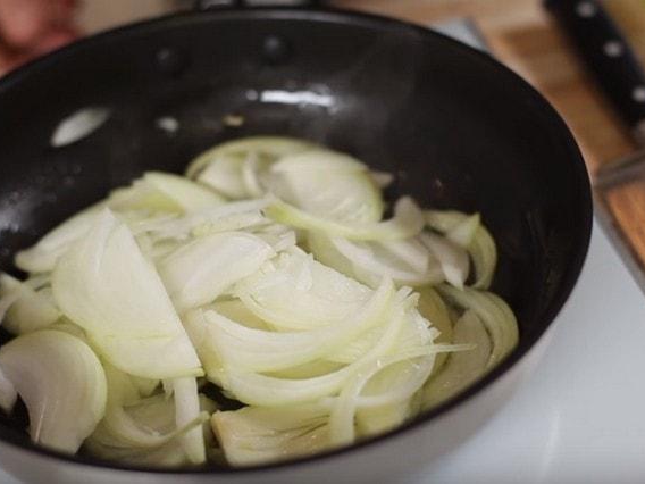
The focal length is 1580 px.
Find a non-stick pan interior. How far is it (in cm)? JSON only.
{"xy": [194, 113], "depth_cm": 64.3}
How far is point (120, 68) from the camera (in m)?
0.628
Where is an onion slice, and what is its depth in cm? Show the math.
Position in the image: (56, 386)
Edge pixels: (31, 333), (82, 442)
Span in the image = √((82 − 31)² + (442 − 333)²) = 120 px
Actual span ≈ 3.9 cm
Depth = focal length × actual span ÷ span in the image = 1580 × 3.9 ÷ 120 = 51.4 cm
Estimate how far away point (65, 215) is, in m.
0.611
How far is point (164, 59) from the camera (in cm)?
63.5
